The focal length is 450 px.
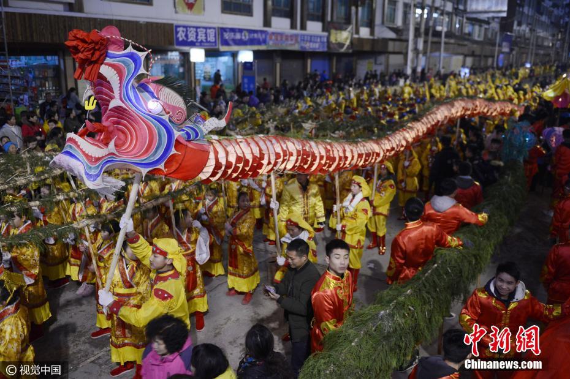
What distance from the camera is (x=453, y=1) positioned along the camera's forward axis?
4266 centimetres

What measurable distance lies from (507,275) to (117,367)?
372cm

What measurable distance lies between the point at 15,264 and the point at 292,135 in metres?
3.27

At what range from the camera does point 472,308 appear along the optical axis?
376cm

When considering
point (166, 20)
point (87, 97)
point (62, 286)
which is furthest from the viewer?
point (166, 20)

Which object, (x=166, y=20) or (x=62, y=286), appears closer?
(x=62, y=286)

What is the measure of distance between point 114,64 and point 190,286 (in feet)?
9.23

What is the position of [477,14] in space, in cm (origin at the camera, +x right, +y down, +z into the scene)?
(1366, -1243, 3209)

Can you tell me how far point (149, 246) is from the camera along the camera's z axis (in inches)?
164

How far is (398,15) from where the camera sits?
33281mm

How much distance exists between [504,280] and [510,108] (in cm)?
1028

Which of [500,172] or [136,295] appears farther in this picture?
[500,172]

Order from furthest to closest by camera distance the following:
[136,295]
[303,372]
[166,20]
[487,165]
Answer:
[166,20]
[487,165]
[136,295]
[303,372]

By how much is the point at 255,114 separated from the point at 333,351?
7.49m

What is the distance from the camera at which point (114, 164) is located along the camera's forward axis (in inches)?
136

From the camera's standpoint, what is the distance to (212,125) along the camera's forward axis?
12.9 ft

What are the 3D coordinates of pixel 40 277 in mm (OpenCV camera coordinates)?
(-2795, 1007, 5168)

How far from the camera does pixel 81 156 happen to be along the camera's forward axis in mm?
3312

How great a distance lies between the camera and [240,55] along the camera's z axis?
1858cm

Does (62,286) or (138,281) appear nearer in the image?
(138,281)

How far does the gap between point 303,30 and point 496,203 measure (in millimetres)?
18627

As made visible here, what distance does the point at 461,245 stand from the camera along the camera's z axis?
4.88m

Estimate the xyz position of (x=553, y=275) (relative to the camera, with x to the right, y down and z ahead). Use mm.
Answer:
(2656, 850, 4484)
